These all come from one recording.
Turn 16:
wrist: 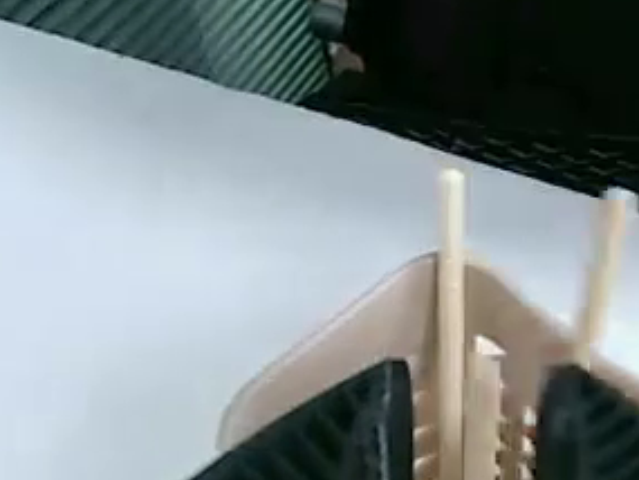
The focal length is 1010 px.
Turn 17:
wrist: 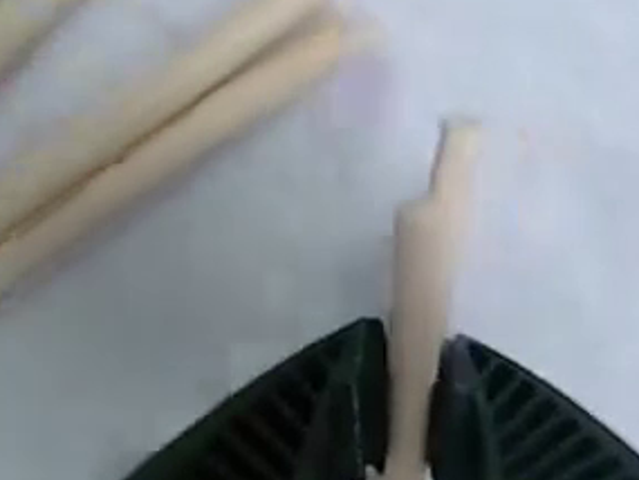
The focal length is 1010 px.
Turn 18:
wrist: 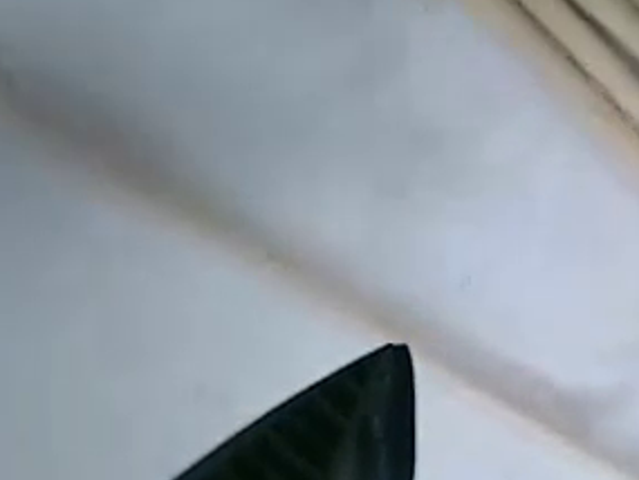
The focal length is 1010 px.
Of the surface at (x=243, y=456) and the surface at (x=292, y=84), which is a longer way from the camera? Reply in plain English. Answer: I'd go with the surface at (x=292, y=84).
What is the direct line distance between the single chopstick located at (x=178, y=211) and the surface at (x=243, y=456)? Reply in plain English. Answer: Looks like 0.071 m.
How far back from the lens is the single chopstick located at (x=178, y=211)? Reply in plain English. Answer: Looks like 0.175 m.
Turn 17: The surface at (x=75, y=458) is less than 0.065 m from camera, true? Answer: no
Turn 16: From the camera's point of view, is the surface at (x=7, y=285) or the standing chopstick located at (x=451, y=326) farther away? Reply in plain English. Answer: The surface at (x=7, y=285) is farther.
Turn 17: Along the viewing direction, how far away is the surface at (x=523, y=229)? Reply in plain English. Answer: About 0.127 m.
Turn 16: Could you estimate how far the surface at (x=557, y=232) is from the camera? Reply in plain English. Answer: Somewhere near 0.425 m.
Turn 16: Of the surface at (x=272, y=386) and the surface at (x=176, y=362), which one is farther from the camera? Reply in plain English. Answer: That would be the surface at (x=176, y=362).
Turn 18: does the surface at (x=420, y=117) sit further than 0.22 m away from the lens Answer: no
